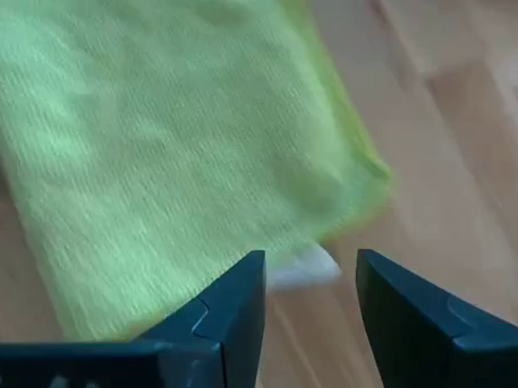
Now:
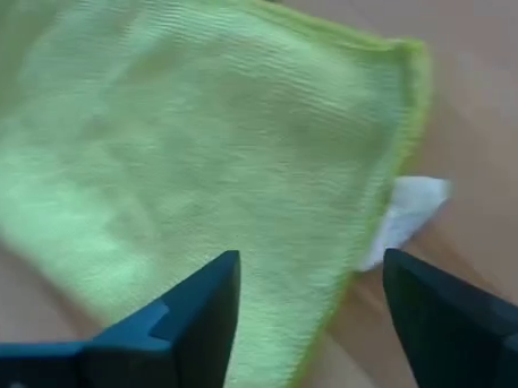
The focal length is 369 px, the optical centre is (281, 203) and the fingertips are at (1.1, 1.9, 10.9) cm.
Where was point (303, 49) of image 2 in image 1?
[322, 108]
